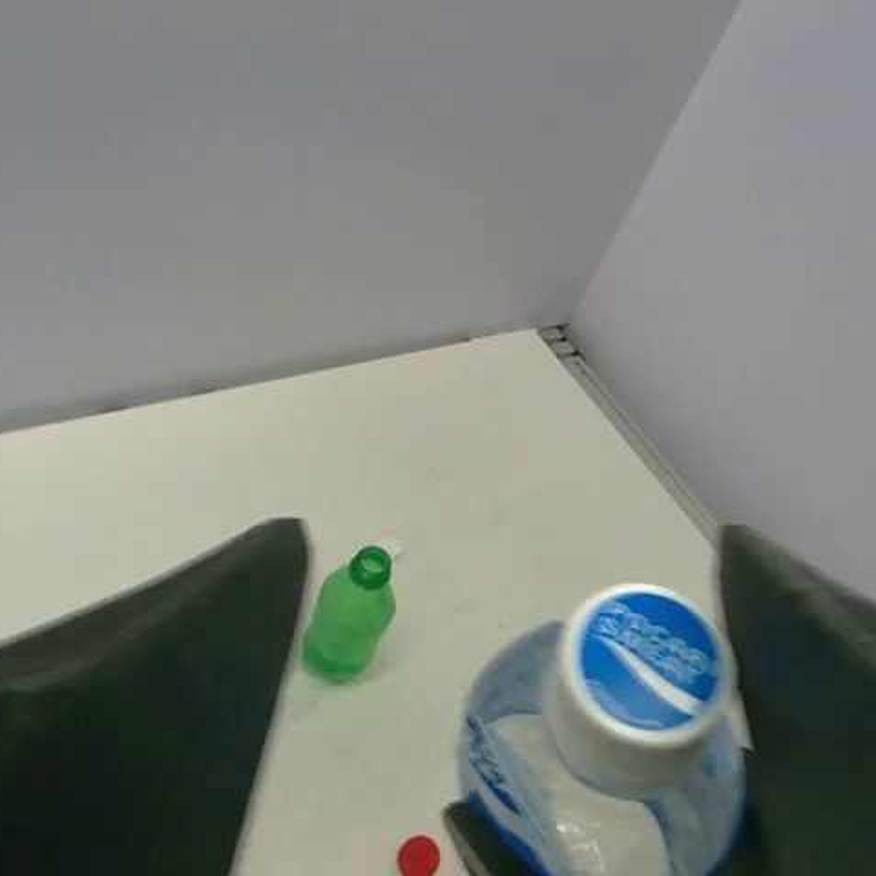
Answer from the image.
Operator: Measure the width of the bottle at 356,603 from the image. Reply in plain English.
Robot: Best guess: 57 mm.
